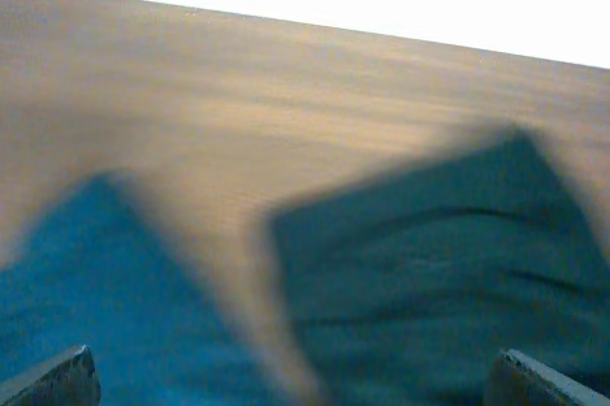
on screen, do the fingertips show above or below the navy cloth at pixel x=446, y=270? below
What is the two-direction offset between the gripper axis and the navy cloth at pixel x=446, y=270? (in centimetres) right: 13.8 cm / down: 13.2 cm
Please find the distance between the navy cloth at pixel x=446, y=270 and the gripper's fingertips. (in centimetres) 31.8 cm
